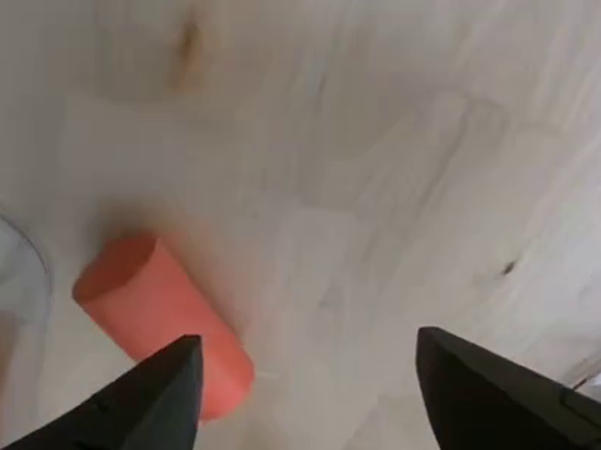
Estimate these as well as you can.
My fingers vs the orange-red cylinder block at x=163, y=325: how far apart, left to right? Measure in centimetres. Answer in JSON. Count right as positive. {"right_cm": -4.0}
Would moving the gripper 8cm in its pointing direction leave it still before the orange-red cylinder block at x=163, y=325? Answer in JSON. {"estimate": false}
